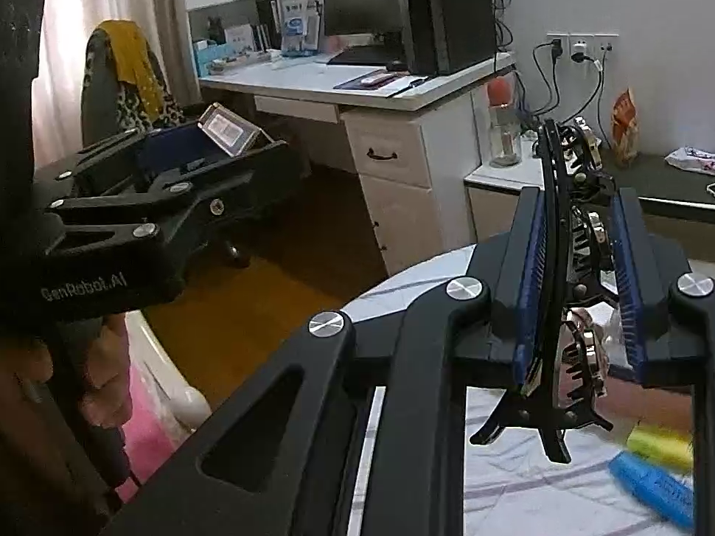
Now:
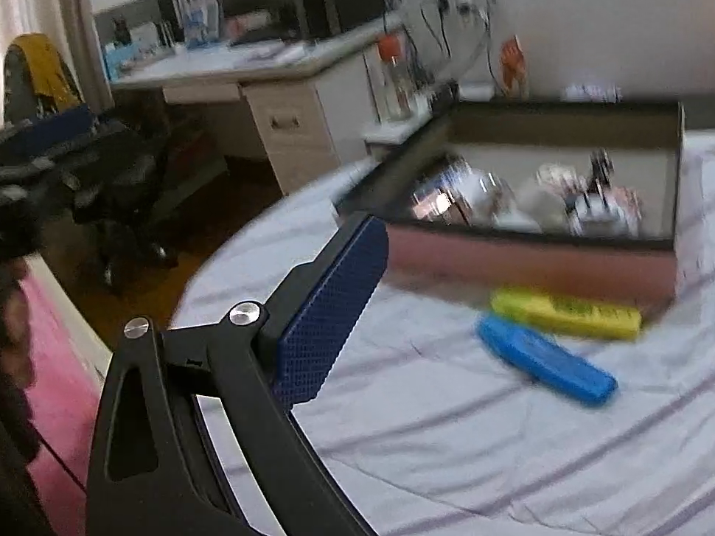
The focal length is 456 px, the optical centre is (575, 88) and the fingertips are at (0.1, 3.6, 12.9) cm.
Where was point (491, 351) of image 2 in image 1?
[623, 487]
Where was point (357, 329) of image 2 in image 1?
[480, 447]
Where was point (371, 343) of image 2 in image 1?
[496, 466]
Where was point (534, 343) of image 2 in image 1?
[669, 487]
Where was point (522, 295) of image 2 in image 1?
[659, 436]
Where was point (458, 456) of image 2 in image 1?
out of view
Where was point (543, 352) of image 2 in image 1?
[677, 495]
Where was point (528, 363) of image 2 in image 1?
[659, 503]
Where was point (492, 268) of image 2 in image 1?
[624, 402]
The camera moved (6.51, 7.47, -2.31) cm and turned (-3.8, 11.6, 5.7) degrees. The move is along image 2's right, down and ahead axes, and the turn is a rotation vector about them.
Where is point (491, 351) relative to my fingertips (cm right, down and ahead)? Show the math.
Same point in image 1: (623, 487)
Lens distortion: too large to triangulate
Depth ≈ 25.6 cm
Right of the camera ≈ -5.4 cm
Down from the camera ≈ 17.0 cm
Offset = (right, down, depth) - fingertips = (-5.4, 17.0, 25.6) - (0.1, 3.6, 12.9) = (-5.5, 13.4, 12.7) cm
Would closing now pinch that exact spot? no
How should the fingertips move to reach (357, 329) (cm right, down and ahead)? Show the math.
Same point in image 1: (480, 447)
Lens distortion: too large to triangulate
Depth ≈ 26.9 cm
Right of the camera ≈ -15.8 cm
Down from the camera ≈ 17.5 cm
Offset = (right, down, depth) - fingertips = (-15.8, 17.5, 26.9) - (0.1, 3.6, 12.9) = (-15.9, 13.9, 14.0) cm
Would closing now pinch that exact spot? no
